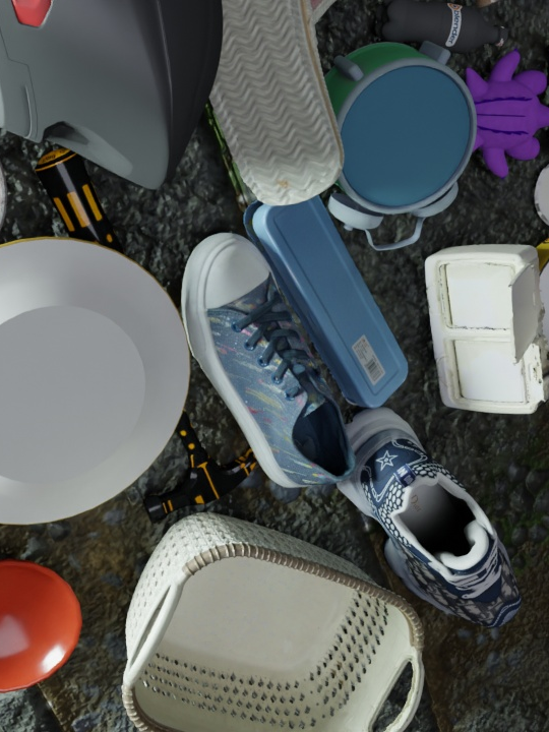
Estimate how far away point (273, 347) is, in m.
0.714
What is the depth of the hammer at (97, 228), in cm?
75.0
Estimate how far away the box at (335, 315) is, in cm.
79.4
